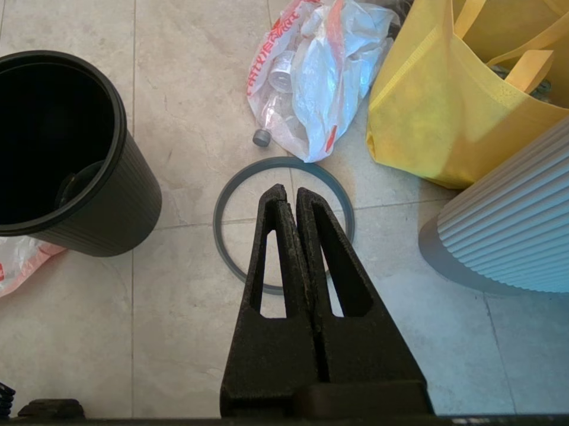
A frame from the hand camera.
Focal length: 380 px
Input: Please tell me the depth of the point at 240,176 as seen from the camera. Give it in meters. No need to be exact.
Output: 0.71 m.
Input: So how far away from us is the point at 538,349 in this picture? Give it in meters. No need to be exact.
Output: 0.66 m.
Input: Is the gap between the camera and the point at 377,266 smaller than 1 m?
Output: Yes.
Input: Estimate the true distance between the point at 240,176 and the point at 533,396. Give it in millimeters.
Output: 633 mm.
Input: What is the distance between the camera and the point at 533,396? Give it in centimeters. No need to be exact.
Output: 64 cm.
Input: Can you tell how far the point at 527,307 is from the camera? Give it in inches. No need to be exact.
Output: 27 in.
